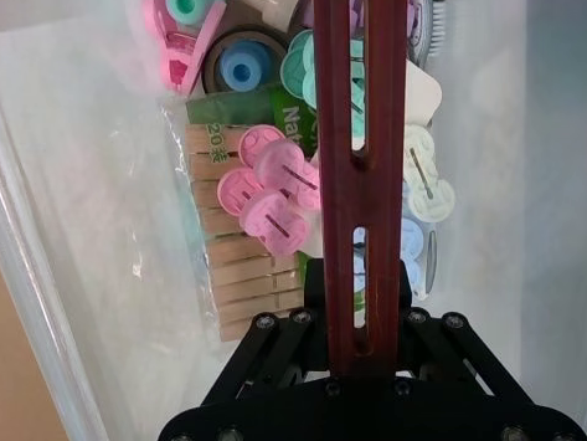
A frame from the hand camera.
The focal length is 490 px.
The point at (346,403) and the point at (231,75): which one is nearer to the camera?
The point at (346,403) sits closer.
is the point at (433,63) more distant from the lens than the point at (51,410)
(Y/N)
N
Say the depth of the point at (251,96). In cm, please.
24.4 cm from the camera.
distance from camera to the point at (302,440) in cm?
It's about 11.0 cm away.
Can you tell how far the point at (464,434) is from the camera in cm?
Close to 10.8 cm.
